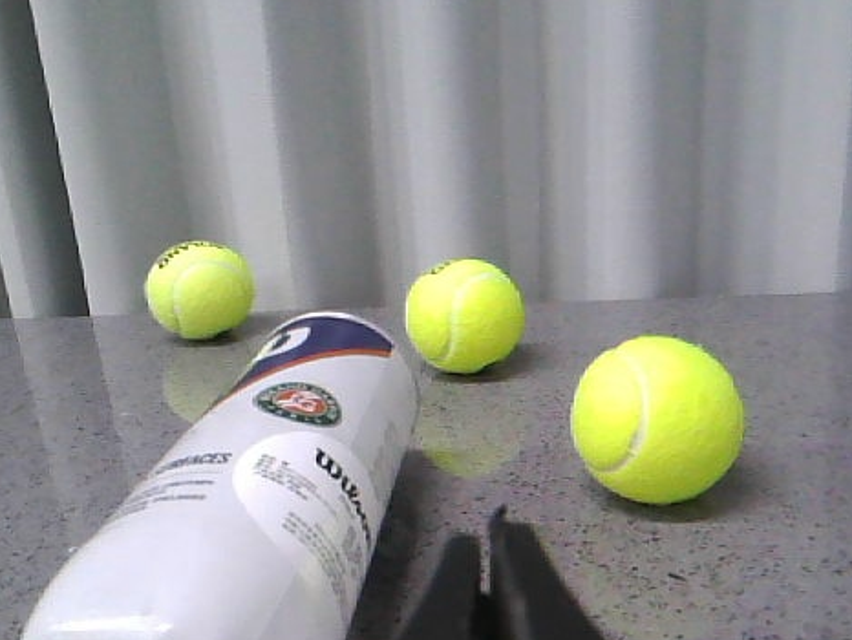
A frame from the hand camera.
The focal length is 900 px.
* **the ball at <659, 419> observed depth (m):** 0.33
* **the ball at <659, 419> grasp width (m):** 0.07
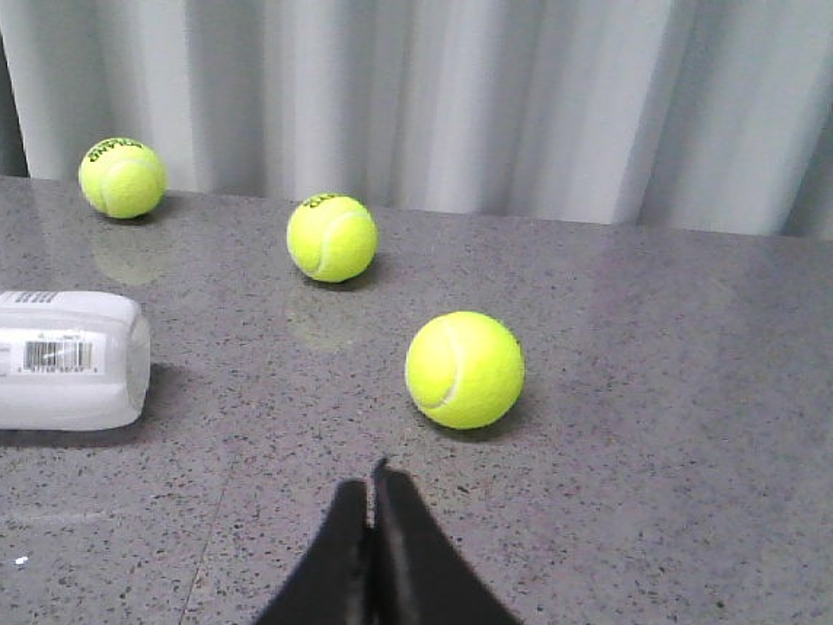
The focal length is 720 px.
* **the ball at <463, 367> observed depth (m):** 0.38
